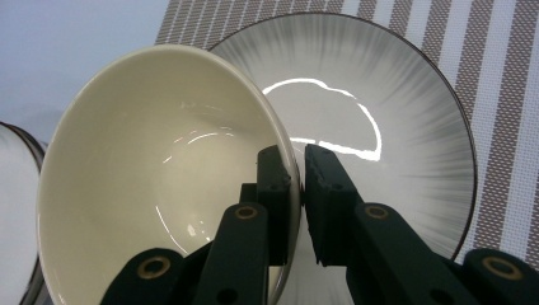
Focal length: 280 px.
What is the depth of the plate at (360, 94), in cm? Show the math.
Physical size ≈ 15.7 cm
Edge pixels: (229, 37), (475, 177)
Apparent size = √((475 − 229)² + (177 − 37)²) = 283 px
Depth = focal length × physical size / apparent size = 280 × 15.7 / 283 = 15.5 cm
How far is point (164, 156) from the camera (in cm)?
16.6
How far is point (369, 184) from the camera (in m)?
0.16
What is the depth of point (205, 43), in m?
0.22
